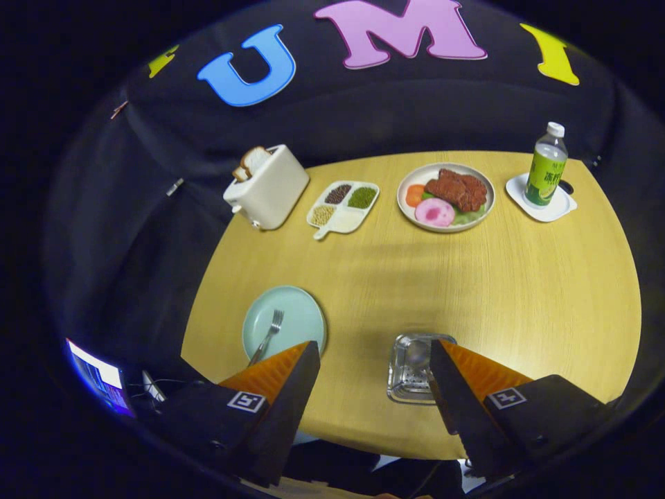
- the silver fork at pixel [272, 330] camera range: 42.1cm
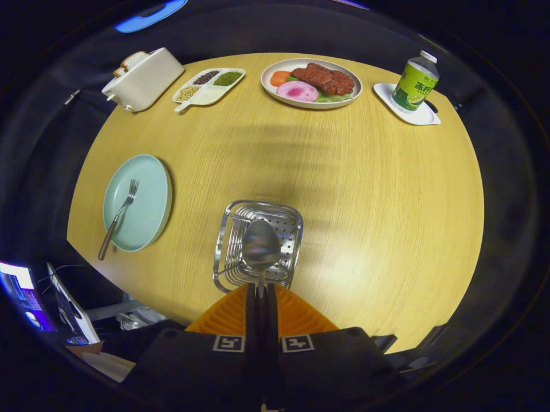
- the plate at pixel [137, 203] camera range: 29.6cm
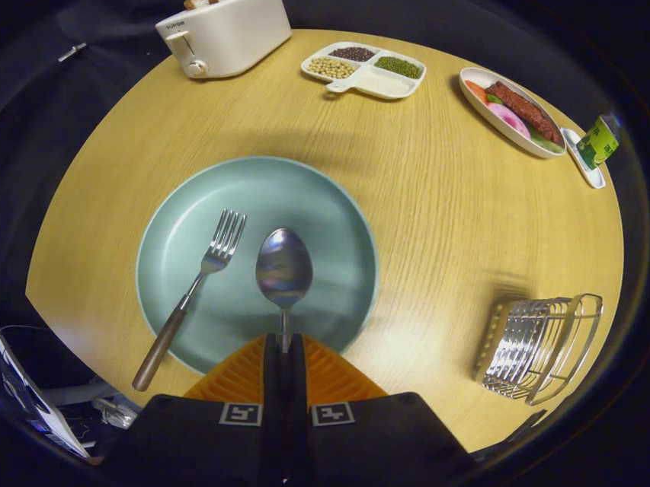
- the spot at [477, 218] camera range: 21.2cm
